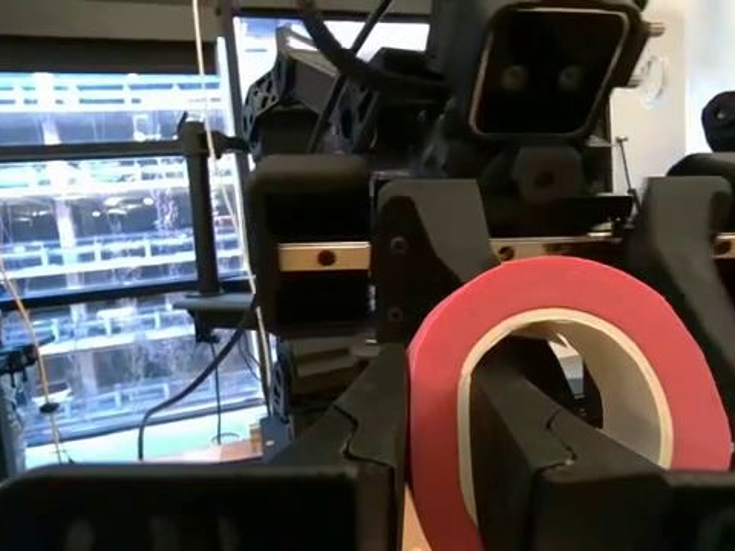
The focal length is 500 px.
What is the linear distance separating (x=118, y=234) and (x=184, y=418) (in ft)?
3.827

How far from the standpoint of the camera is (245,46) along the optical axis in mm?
2908

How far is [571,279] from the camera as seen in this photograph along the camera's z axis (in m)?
0.092

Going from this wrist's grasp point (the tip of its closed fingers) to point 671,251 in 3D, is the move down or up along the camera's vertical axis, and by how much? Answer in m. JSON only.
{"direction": "up", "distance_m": 0.027}

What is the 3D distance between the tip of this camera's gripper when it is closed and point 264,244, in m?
0.073

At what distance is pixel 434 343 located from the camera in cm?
9.0

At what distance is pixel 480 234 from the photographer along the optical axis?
0.140 metres

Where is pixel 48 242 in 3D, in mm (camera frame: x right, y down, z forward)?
(-1832, -188, 2885)

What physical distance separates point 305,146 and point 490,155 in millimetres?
369

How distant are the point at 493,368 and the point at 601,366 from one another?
25 millimetres

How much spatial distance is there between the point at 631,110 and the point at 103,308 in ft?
11.777

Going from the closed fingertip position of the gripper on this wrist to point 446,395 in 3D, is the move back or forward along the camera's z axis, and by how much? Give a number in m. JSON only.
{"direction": "back", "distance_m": 0.022}

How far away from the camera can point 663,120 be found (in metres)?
3.050

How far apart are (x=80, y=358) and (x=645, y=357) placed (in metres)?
3.360

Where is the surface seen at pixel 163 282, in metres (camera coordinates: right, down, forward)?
(-1.242, 0.043, 3.050)

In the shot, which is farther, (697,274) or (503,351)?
(697,274)

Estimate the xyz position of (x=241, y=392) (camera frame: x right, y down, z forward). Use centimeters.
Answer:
(-76.0, 70.8, 300.6)

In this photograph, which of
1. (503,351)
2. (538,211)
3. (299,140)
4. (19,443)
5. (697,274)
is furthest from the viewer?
(19,443)

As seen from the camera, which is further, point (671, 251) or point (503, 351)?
point (671, 251)

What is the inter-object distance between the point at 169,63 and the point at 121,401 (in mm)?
2036

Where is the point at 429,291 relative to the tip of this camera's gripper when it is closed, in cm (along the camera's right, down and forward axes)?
(0.6, -1.5, 4.5)

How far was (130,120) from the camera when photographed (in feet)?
9.702

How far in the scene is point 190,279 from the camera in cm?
308.9

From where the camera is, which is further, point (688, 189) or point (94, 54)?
point (94, 54)

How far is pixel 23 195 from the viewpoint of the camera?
2.847m

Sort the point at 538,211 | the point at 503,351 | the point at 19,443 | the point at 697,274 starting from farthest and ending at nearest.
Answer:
the point at 19,443
the point at 538,211
the point at 697,274
the point at 503,351

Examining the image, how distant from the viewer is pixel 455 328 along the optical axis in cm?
9.0
